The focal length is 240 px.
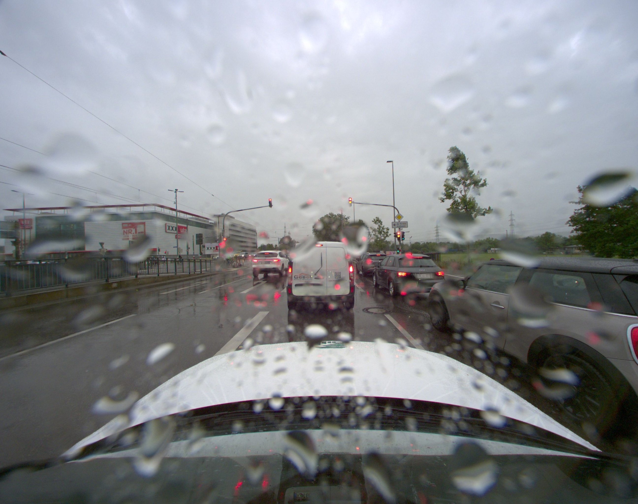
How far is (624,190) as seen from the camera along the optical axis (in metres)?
29.8

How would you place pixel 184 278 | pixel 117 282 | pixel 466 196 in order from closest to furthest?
1. pixel 117 282
2. pixel 184 278
3. pixel 466 196

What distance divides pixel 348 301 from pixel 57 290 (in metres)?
9.05

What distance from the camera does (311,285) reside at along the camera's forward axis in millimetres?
5869

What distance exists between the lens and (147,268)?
11.4 m

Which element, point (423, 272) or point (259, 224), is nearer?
point (423, 272)

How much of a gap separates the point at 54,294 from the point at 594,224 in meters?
46.7

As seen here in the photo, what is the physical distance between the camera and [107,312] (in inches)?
358

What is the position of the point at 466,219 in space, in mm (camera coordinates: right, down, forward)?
(10381, -2219, 17335)

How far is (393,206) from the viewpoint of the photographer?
96.6 feet

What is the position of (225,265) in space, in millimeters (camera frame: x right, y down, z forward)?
(-9564, 1416, 23306)

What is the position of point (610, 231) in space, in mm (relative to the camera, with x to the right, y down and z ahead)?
(37685, -2422, 31347)

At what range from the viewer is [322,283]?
5842 mm

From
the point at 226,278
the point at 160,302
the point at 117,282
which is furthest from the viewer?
the point at 226,278

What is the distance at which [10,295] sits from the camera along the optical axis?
645 centimetres

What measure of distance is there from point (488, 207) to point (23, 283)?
2108cm

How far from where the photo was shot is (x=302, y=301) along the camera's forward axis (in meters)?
5.79

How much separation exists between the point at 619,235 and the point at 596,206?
173 inches

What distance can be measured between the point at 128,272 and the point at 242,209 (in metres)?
13.8

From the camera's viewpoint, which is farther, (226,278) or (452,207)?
(226,278)

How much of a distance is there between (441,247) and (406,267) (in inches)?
663

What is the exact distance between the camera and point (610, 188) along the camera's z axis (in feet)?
99.6

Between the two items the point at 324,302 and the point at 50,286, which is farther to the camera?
the point at 50,286
